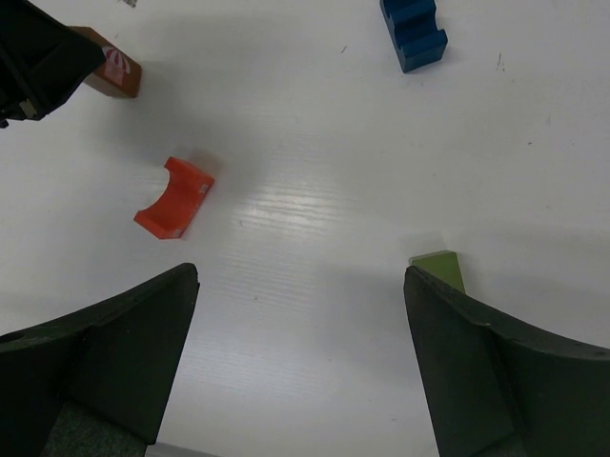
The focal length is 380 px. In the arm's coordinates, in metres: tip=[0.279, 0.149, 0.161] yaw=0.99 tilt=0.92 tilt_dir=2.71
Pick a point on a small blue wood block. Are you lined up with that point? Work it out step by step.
Small blue wood block: pixel (420, 43)
Where the gripper would land if it went straight down: (344, 257)
Gap right in the image ≈ 0.057 m
Gap up in the image ≈ 0.151 m
Image right, in the arm's axes = (cos(yaw), sin(yaw)) = (cos(0.99), sin(0.99)) = (0.549, 0.836)
Image up, in the arm's axes = (-sin(yaw), cos(yaw)) = (-0.836, 0.549)
Move = gap right × image right + gap up × image up = 0.057 × (0.549, 0.836) + 0.151 × (-0.836, 0.549) = (-0.095, 0.131) m
Target = tip + move = (0.279, 0.149) + (-0.095, 0.131) = (0.184, 0.280) m
Length of the move = √((-0.095)² + 0.131²) = 0.162 m
Lined up (within 0.02 m)? 0.162 ≥ 0.02, so no
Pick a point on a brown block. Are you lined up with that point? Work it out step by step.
Brown block: pixel (117, 78)
Where the gripper would land if it went straight down: (344, 257)
Gap right in the image ≈ -0.179 m
Gap up in the image ≈ 0.143 m
Image right, in the arm's axes = (cos(yaw), sin(yaw)) = (cos(0.99), sin(0.99)) = (0.549, 0.836)
Image up, in the arm's axes = (-sin(yaw), cos(yaw)) = (-0.836, 0.549)
Move = gap right × image right + gap up × image up = -0.179 × (0.549, 0.836) + 0.143 × (-0.836, 0.549) = (-0.218, -0.071) m
Target = tip + move = (0.279, 0.149) + (-0.218, -0.071) = (0.061, 0.078) m
Length of the move = √((-0.218)² + (-0.071)²) = 0.229 m
Lined up (within 0.02 m)? 0.229 ≥ 0.02, so no
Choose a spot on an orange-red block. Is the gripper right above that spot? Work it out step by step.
Orange-red block: pixel (168, 218)
Where the gripper would land if it went straight down: (344, 257)
Gap right in the image ≈ -0.140 m
Gap up in the image ≈ 0.031 m
Image right, in the arm's axes = (cos(yaw), sin(yaw)) = (cos(0.99), sin(0.99)) = (0.549, 0.836)
Image up, in the arm's axes = (-sin(yaw), cos(yaw)) = (-0.836, 0.549)
Move = gap right × image right + gap up × image up = -0.140 × (0.549, 0.836) + 0.031 × (-0.836, 0.549) = (-0.103, -0.100) m
Target = tip + move = (0.279, 0.149) + (-0.103, -0.100) = (0.176, 0.049) m
Length of the move = √((-0.103)² + (-0.100)²) = 0.144 m
Lined up (within 0.02 m)? 0.144 ≥ 0.02, so no
